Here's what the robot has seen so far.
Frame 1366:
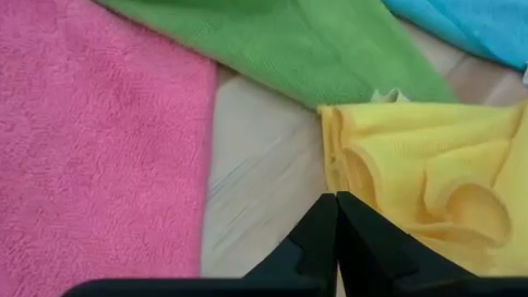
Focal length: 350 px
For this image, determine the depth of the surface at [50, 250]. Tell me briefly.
Somewhere near 6.7 inches.
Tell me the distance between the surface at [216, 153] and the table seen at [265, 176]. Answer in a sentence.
I get 1.2 inches.
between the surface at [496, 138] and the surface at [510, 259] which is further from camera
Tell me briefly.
the surface at [496, 138]
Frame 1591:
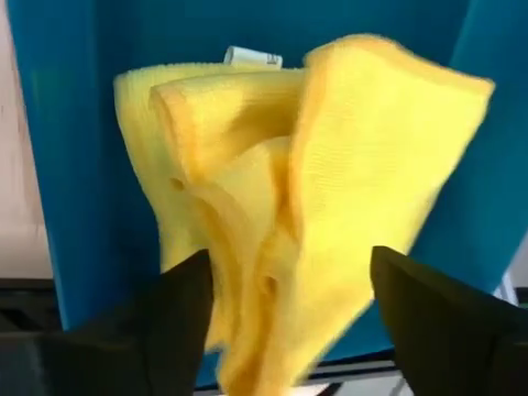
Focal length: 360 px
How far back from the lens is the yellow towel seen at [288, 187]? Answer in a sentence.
The depth is 4.3 inches.
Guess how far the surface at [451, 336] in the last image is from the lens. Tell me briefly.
Looks like 2.7 inches.
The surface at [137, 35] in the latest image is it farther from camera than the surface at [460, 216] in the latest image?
no
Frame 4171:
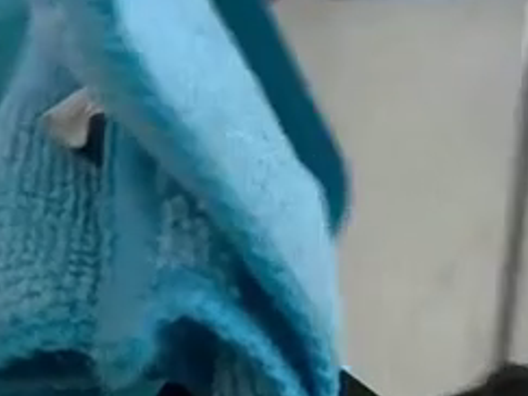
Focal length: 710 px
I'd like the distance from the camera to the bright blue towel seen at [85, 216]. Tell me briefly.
3.6 inches or so.
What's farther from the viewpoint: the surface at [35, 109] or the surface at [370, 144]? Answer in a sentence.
I'd go with the surface at [370, 144].
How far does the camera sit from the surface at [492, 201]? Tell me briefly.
About 57.1 inches.
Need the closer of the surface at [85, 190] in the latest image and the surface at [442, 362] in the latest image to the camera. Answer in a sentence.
The closer one is the surface at [85, 190] in the latest image.
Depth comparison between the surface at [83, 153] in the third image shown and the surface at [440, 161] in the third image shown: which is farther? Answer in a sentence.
It's the surface at [440, 161] in the third image shown.
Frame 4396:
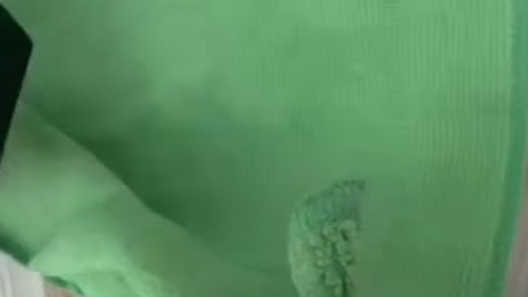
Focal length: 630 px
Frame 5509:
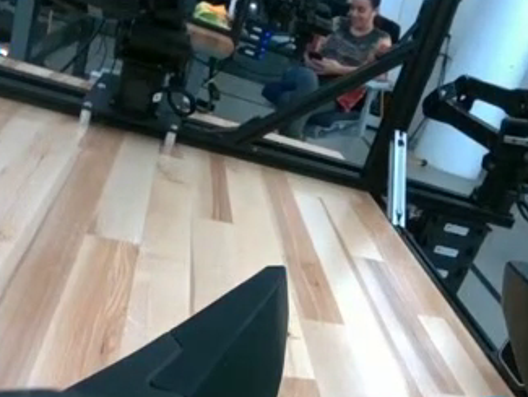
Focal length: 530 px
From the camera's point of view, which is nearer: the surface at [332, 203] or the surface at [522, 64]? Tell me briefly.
Going with the surface at [332, 203].
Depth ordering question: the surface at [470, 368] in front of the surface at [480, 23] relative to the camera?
yes
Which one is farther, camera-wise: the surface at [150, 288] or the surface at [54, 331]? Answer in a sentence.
The more distant is the surface at [150, 288].
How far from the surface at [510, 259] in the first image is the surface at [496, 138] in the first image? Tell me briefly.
Around 2.6 inches, point to point.
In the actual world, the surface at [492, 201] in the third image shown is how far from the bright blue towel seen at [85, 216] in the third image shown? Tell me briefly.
Best guess: 56.6 inches.
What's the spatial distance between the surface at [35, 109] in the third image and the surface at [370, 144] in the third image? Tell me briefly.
Around 45.3 inches, point to point.
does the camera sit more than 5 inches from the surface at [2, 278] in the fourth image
yes
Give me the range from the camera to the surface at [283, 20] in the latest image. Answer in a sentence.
That's 110.0 inches.
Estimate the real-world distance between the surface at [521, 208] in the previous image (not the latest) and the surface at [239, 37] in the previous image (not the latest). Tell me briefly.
About 4.5 inches apart.
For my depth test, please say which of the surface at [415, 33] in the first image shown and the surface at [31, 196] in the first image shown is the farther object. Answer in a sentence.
It's the surface at [415, 33] in the first image shown.
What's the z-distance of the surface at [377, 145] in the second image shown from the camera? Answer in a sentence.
It's about 4.7 inches away.
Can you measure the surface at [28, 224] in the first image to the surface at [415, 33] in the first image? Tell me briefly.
Around 10.9 inches, point to point.
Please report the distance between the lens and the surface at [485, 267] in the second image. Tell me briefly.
Around 6.7 inches.
